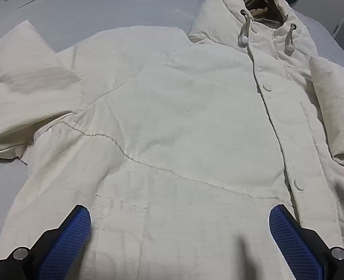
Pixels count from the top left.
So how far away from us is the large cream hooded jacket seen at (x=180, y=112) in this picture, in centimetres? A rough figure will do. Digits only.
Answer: 22
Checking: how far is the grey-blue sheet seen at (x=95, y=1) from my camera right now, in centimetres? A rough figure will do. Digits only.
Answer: 47
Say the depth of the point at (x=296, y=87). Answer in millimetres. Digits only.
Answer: 299
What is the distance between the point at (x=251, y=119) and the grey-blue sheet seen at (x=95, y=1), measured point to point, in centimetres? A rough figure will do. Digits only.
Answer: 51
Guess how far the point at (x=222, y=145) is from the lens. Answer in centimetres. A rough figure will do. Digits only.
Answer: 21
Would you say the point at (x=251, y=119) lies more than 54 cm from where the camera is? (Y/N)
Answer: N
